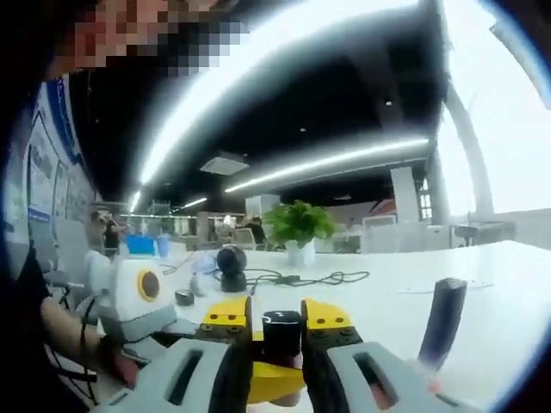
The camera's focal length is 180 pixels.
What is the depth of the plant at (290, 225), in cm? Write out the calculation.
Actual span ≈ 27.7 cm
Endpoints: (271, 232), (327, 215)
Span in the image = √((327 - 271)² + (232 - 215)²) = 59 px
Distance = focal length × actual span / span in the image = 180 × 27.7 / 59 = 84.5 cm
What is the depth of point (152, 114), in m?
1.99
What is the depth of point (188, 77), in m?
1.55
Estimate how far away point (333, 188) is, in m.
5.39
